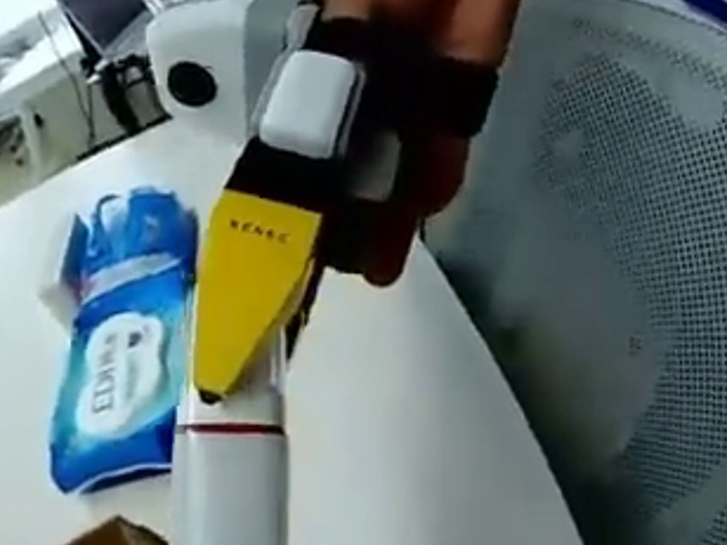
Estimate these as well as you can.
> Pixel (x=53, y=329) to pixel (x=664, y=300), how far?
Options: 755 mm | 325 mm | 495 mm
495 mm
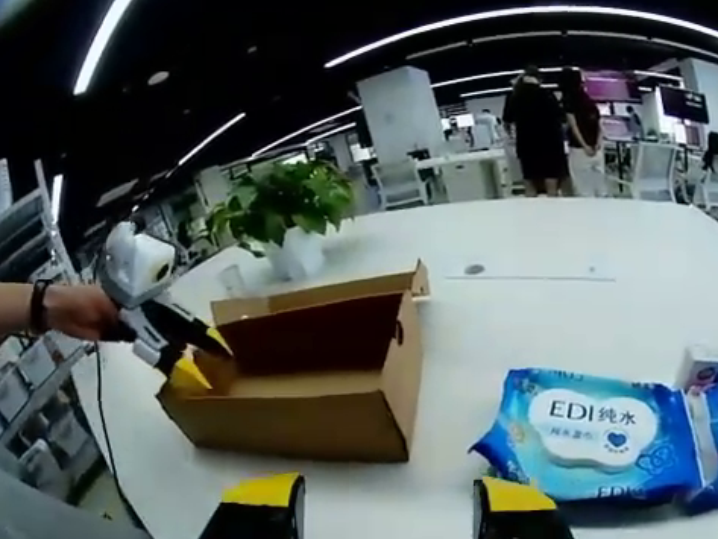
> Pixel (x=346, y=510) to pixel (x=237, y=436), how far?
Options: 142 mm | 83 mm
142 mm
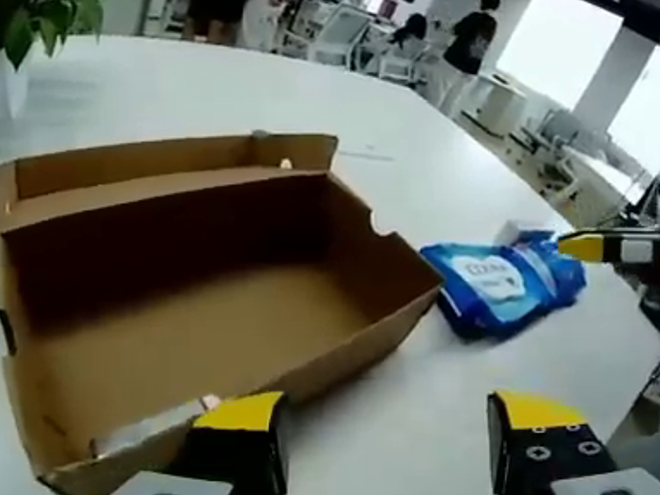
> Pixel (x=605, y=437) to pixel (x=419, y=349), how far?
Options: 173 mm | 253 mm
253 mm
